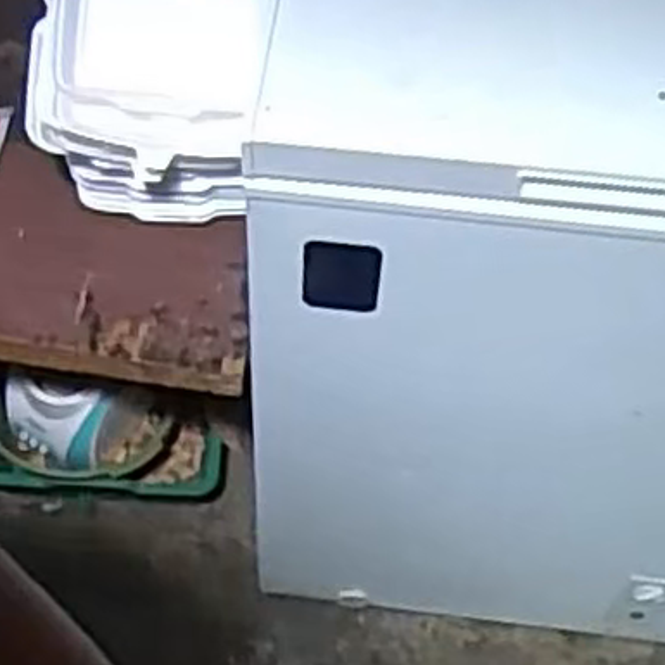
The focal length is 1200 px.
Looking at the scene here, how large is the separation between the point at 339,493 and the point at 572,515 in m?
0.237

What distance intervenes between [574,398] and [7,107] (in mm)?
634

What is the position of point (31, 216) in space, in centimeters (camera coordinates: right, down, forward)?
(-29.2, -11.2, 115.0)

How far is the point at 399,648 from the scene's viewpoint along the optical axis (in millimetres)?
1489

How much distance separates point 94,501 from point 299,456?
0.431 metres

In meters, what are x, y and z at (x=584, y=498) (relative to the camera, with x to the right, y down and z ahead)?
(0.247, 0.161, 1.209)

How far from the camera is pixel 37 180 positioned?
115.5 cm

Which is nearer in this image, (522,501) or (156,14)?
(156,14)

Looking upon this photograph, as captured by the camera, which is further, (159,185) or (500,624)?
(500,624)

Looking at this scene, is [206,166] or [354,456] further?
[354,456]

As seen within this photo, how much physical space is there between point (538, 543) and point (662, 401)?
30.2 centimetres

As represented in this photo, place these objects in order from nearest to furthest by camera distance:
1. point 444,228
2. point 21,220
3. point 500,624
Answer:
point 444,228
point 21,220
point 500,624

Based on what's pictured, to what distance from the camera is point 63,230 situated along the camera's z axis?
115.2cm

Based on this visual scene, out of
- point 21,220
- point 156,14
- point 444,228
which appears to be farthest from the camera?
point 21,220

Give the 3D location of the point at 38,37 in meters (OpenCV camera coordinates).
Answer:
(-0.262, -0.263, 1.041)

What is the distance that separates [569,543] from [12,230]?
65.4 cm

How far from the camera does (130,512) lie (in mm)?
1559

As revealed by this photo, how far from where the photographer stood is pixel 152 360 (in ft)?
3.648

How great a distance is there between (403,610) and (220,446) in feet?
0.983

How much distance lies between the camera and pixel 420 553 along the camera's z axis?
4.440 ft

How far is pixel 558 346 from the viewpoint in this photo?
0.988 meters

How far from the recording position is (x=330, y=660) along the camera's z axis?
148.4cm

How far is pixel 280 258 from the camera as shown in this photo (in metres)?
0.938
